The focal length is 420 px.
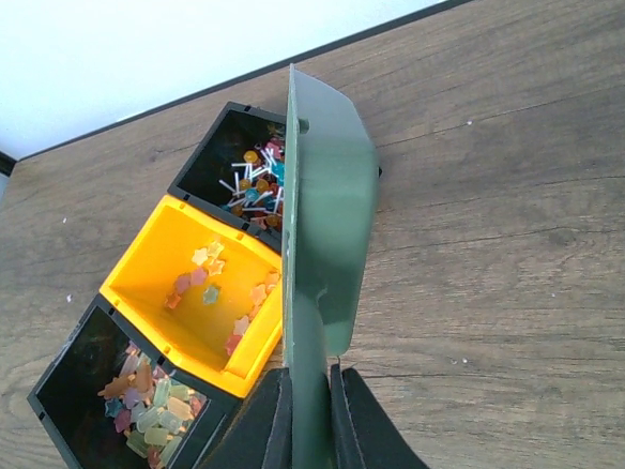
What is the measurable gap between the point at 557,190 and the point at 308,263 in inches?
12.34

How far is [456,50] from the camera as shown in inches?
17.82

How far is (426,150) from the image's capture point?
1.363ft

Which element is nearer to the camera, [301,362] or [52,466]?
[301,362]

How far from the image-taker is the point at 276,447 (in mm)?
61

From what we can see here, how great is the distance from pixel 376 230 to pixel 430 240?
53 mm

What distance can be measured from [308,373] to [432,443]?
0.268 meters

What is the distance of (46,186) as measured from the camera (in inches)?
27.77

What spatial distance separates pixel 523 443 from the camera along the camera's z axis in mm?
283

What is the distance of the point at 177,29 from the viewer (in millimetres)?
553

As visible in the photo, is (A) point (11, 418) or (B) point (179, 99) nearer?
(A) point (11, 418)

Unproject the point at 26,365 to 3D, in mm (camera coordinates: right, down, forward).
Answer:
(-376, 172, 532)

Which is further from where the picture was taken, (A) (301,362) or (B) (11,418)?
(B) (11,418)

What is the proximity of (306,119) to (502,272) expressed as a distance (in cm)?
27.8

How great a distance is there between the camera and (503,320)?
0.321 m

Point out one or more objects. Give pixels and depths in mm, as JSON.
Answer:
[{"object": "green scoop", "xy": [328, 199], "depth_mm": 105}]

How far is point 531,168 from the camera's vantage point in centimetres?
36.3

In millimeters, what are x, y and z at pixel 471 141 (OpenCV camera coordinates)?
(150, -87, 398)
